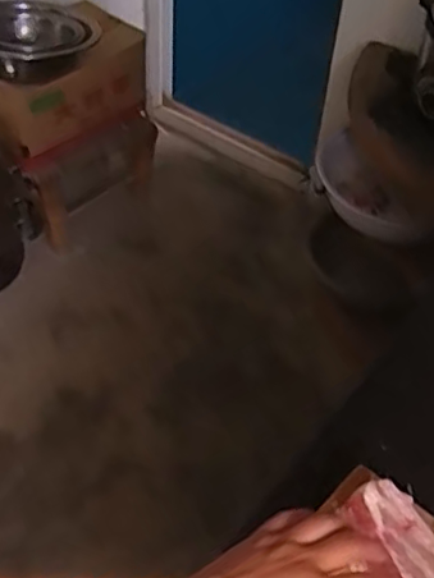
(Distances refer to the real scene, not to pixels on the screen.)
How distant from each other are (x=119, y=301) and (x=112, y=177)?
0.445 m

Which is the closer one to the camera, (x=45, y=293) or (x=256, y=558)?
(x=256, y=558)

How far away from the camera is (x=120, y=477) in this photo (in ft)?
5.202

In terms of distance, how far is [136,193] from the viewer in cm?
202.1

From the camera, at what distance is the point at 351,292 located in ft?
5.483

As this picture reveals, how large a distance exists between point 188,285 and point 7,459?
1.976 ft

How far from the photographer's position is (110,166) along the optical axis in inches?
80.78

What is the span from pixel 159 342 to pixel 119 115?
63.3cm

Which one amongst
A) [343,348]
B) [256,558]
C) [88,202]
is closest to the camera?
[256,558]

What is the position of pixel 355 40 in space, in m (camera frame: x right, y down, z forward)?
(0.331, -0.596, 1.717)

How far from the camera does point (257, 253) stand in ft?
6.001

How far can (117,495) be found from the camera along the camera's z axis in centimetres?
156.9

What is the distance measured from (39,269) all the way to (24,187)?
27.1 centimetres

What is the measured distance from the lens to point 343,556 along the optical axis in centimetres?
48.6

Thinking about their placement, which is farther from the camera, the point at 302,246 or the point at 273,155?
the point at 273,155

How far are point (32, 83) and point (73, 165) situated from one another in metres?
0.280

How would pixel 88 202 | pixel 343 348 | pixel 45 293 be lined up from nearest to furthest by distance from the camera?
pixel 343 348
pixel 45 293
pixel 88 202

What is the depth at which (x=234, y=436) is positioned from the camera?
1622 mm

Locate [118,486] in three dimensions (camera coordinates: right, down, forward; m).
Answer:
(-0.210, 0.421, 1.576)

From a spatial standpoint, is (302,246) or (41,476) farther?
(302,246)

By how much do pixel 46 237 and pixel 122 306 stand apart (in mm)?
271

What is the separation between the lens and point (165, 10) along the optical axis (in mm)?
2518

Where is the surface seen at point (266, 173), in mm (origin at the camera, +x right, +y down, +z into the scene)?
(142, -329, 2055)
